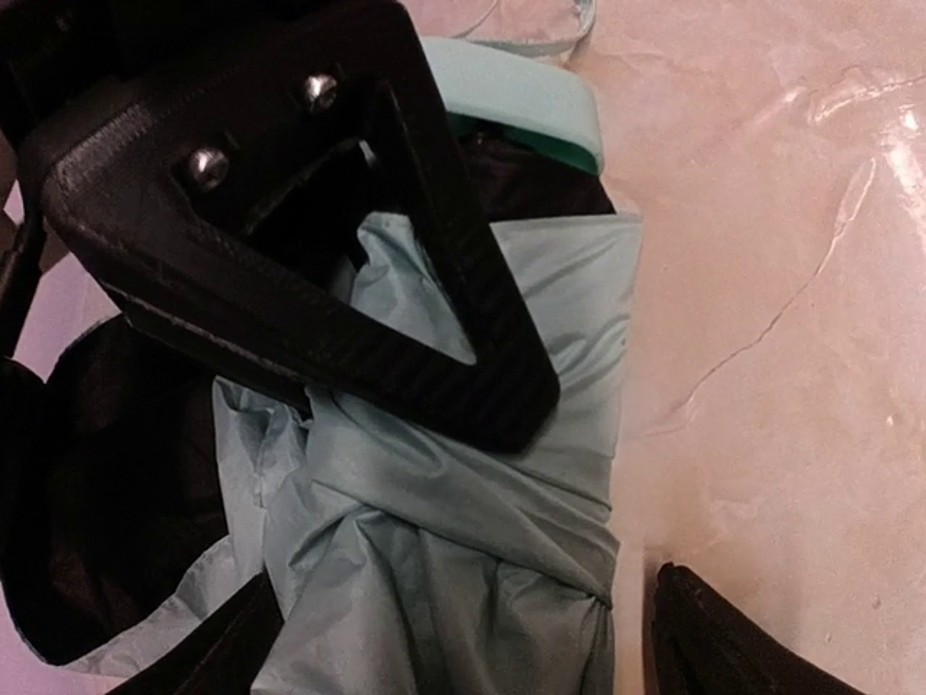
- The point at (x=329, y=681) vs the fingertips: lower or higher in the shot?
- Lower
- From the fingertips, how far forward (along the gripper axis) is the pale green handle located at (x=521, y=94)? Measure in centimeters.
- 4.9 cm
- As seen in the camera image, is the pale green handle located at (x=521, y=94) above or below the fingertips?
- Above
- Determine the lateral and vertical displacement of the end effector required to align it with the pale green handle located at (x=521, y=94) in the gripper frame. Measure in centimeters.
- Right 1.1 cm; up 9.2 cm
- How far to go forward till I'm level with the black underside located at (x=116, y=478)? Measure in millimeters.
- 33 mm
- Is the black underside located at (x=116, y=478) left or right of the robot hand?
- Left
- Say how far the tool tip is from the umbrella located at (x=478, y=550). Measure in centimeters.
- 1.9 cm
